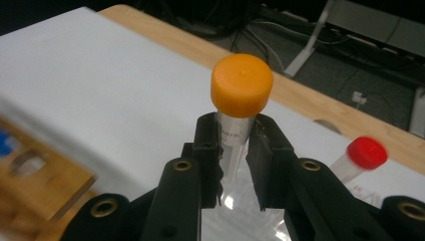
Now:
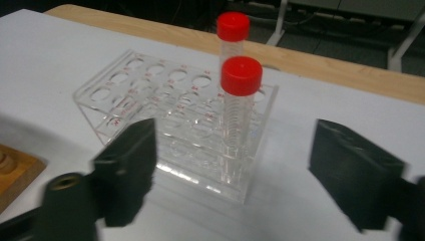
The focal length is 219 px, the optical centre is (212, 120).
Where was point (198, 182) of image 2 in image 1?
out of view
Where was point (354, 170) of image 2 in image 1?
on the gripper
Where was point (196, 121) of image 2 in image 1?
hidden
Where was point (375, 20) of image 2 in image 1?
[408, 55]
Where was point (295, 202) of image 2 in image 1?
out of view
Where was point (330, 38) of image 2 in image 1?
[359, 65]
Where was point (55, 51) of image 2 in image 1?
[117, 67]
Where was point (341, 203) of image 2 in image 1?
on the gripper
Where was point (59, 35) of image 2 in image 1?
[120, 47]
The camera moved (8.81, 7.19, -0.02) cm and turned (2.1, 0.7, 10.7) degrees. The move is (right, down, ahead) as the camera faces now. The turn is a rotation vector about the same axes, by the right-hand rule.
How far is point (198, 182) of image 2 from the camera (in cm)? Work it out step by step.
Match in image 1: out of view, so can't triangulate
Estimated depth: about 20.3 cm
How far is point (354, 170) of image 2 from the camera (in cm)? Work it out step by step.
Match in image 1: it moves with the camera, so can't triangulate
Estimated depth: about 7.0 cm
